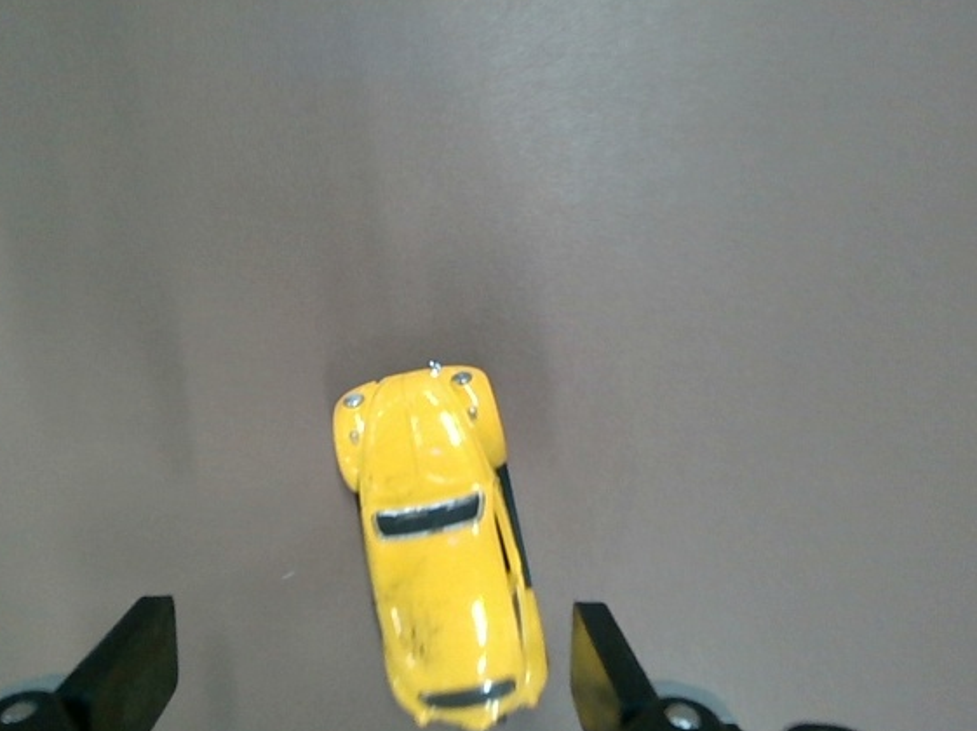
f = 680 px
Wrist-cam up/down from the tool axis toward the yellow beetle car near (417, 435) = up
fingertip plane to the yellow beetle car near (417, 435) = 0.6 in
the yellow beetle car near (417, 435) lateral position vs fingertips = right by 0.4 in
